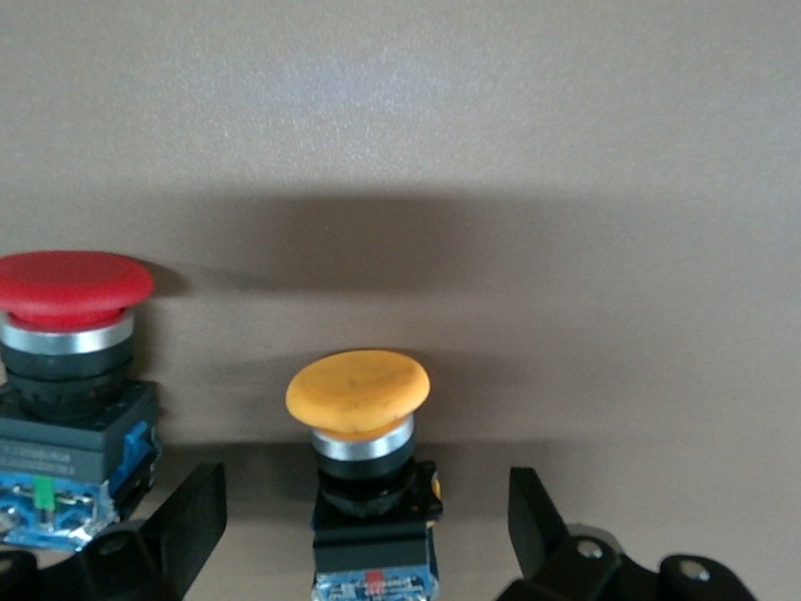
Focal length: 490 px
Which direction, right or left, would the red button seen at <51, 288> need to go to end up on the other side of the round yellow-orange cap seen at <352, 393> as seen by the camera? Right
With a left-right mirroring error, which side of the gripper would the red button seen at <51, 288> show up on in the camera image, right or left? Right
